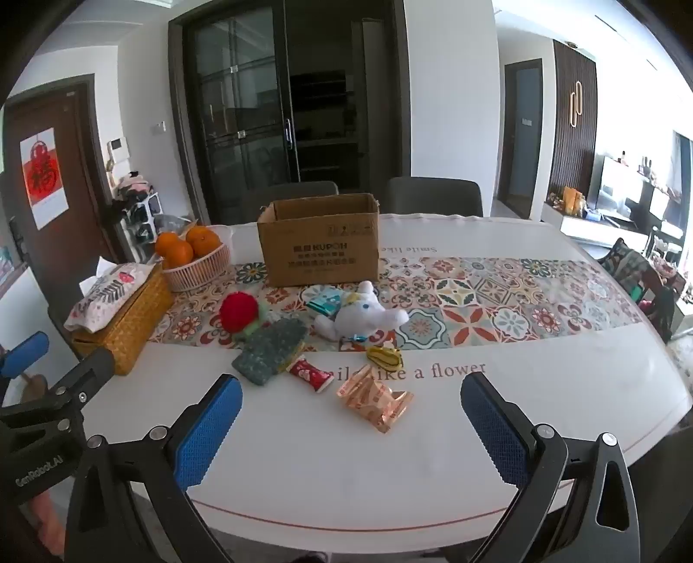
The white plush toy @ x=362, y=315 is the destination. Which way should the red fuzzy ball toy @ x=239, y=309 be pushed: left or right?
right
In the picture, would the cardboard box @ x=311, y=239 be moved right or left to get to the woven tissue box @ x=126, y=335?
left
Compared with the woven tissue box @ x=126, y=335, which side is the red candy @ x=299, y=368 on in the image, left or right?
right
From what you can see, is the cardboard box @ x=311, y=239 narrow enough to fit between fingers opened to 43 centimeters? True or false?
true
